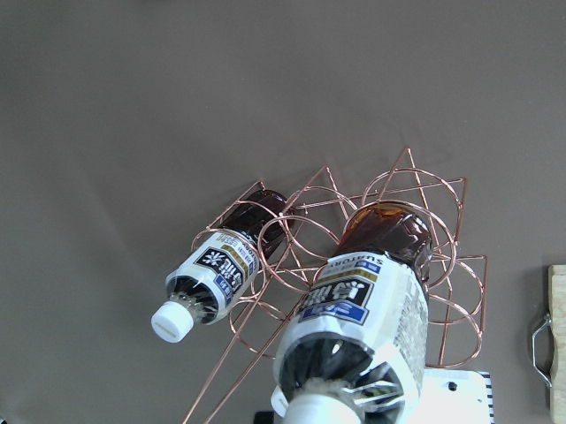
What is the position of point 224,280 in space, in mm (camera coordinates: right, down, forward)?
(-51, 60, 349)

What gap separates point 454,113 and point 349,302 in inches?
10.34

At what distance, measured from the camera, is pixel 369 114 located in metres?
0.399

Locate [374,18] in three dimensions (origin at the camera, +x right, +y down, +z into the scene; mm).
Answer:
(79, -167, 355)

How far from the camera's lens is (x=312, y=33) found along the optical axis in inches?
14.81

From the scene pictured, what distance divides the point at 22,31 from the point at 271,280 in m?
0.425

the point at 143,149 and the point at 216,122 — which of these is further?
the point at 143,149

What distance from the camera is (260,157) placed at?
0.461 metres

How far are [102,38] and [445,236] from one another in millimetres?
428

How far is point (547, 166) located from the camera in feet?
1.219

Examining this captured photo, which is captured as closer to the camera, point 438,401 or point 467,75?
point 467,75

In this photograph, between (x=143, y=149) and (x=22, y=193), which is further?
(x=22, y=193)

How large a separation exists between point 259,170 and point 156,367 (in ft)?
1.576

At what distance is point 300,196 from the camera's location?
1.546 feet

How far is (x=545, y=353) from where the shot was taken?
0.473 metres

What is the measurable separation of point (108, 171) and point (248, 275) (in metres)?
0.284

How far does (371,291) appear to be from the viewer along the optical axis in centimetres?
19.0

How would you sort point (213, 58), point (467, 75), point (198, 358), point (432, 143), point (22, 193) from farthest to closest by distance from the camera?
point (198, 358), point (22, 193), point (213, 58), point (432, 143), point (467, 75)

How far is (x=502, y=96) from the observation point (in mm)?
355

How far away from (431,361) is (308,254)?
21.9 cm

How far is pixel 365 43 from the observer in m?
0.367

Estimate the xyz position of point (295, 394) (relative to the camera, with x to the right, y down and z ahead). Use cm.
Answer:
(0.5, 7.2, 16.1)

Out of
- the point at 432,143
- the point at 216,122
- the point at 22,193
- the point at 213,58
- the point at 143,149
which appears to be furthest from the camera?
the point at 22,193
